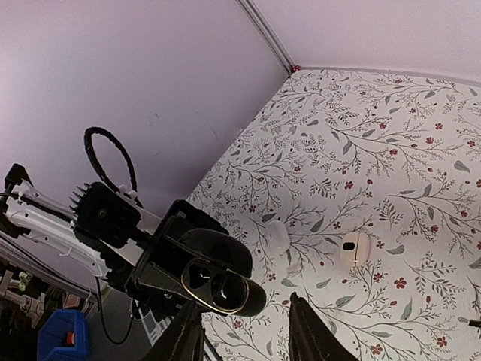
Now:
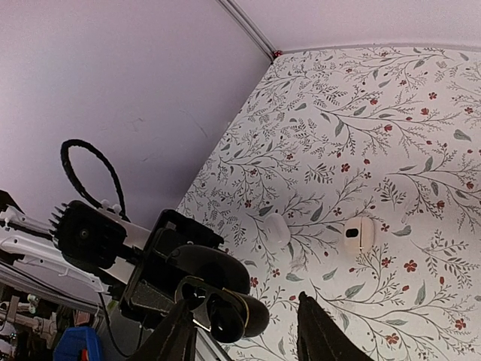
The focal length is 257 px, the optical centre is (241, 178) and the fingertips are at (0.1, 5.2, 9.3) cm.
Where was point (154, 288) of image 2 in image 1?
[161, 269]
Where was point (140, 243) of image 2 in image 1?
[150, 229]
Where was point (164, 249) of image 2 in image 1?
[174, 234]
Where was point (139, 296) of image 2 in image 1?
[146, 276]
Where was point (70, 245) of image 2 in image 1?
[88, 222]
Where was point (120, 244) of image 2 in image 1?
[134, 227]
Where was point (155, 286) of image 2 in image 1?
[163, 268]
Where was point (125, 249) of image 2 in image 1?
[137, 232]
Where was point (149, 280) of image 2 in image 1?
[157, 262]
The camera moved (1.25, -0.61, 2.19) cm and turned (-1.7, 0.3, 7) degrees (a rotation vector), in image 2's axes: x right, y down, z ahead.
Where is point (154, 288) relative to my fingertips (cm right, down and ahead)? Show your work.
Same point in image 1: (161, 269)
Lens distortion: too large to triangulate
Estimated depth ~ 16.2 cm
Right of the camera ~ -6.1 cm
Down from the camera ~ 7.7 cm
From the fingertips = (right, down, depth) - fingertips = (-6.1, 7.7, 16.2) - (0.1, 5.2, 9.3) = (-6.2, 2.5, 6.9) cm
Would the fingertips close on that exact spot? no
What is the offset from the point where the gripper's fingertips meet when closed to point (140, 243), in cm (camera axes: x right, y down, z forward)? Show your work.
Same point in image 1: (150, 229)
Lens distortion: too large to triangulate
Estimated depth ~ 20.2 cm
Right of the camera ~ -8.6 cm
Down from the camera ~ 5.5 cm
From the fingertips = (right, down, depth) - fingertips = (-8.6, 5.5, 20.2) - (0.1, 5.2, 9.3) = (-8.7, 0.3, 10.9) cm
Would the fingertips close on that exact spot? no
